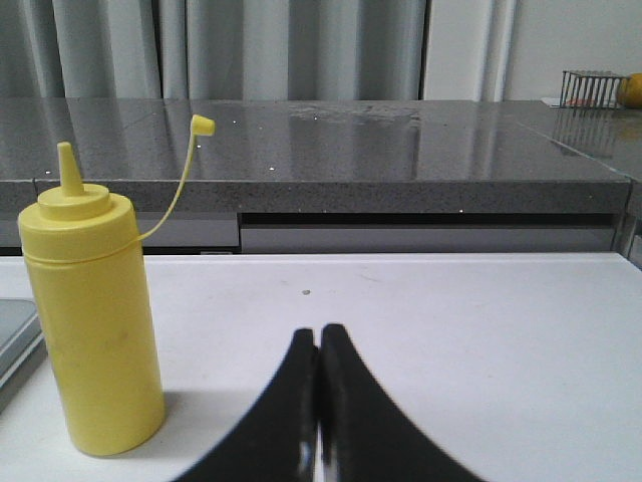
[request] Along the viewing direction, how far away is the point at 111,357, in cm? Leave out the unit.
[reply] 30.0
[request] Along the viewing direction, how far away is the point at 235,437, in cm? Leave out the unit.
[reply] 7.1
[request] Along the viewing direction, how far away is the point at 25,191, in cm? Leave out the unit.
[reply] 57.1
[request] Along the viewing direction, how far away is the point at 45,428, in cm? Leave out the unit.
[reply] 34.7
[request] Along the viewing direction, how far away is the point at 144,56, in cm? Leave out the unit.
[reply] 108.5
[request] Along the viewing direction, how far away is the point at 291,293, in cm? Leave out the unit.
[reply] 51.7
